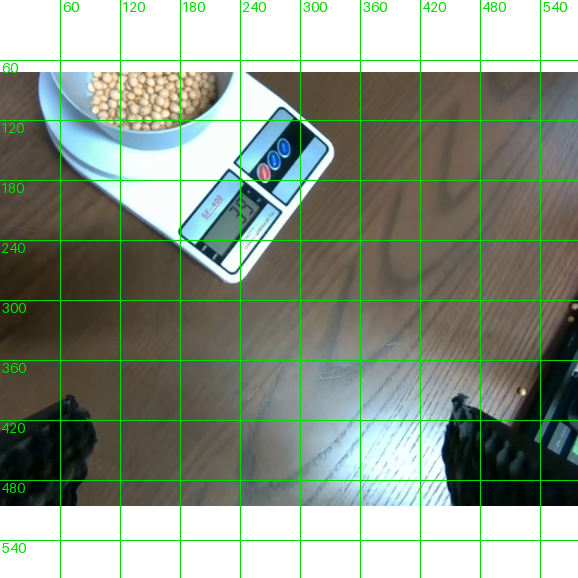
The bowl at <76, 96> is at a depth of 25.2 centimetres.
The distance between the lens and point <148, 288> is 30.6 centimetres.
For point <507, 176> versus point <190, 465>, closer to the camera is point <190, 465>.
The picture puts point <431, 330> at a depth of 34.9 centimetres.
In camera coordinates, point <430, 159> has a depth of 37.6 centimetres.
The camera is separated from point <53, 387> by 28.1 centimetres.
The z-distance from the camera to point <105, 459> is 28.1 centimetres.
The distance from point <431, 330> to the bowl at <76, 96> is 32.8 centimetres.
